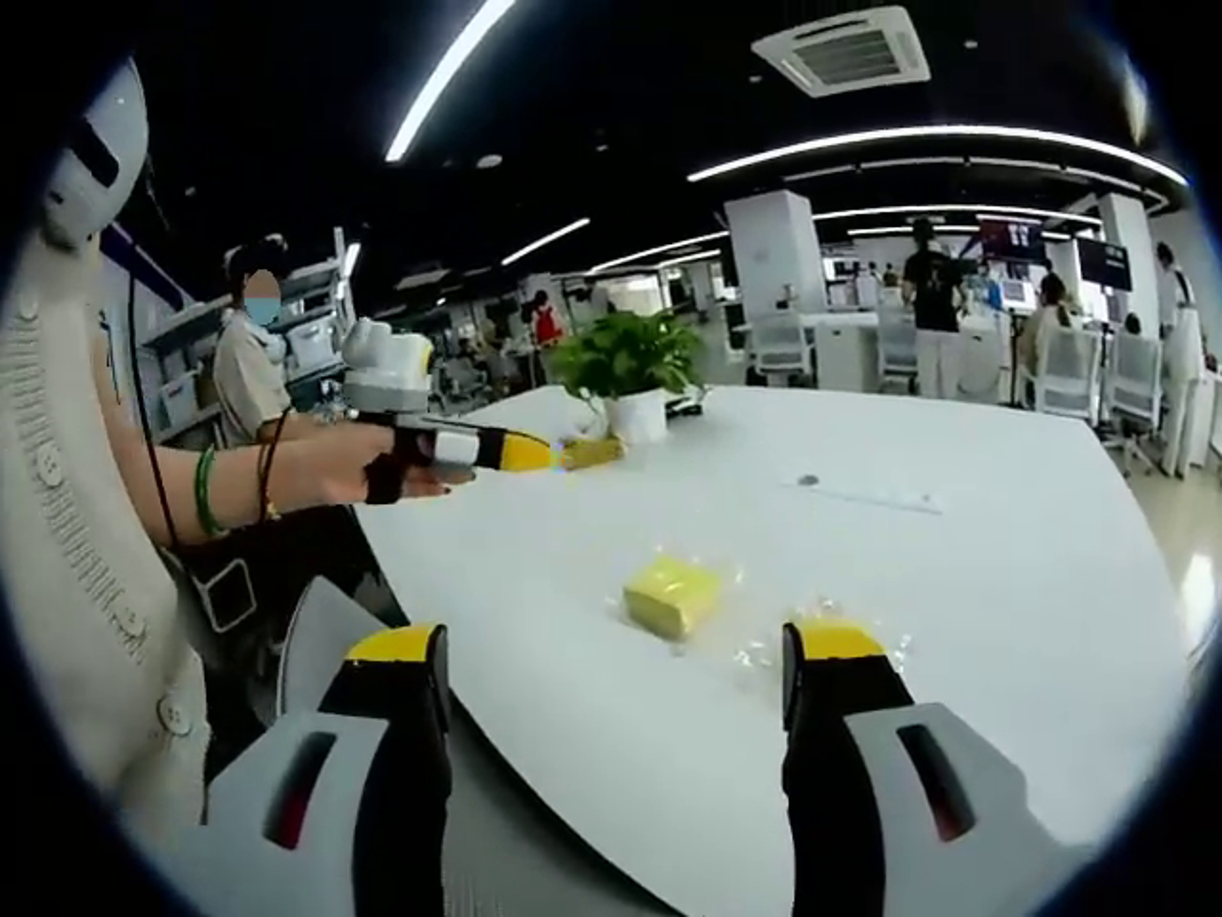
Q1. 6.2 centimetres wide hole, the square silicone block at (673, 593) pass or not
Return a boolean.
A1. false

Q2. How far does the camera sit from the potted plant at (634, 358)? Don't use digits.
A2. eighty-nine centimetres

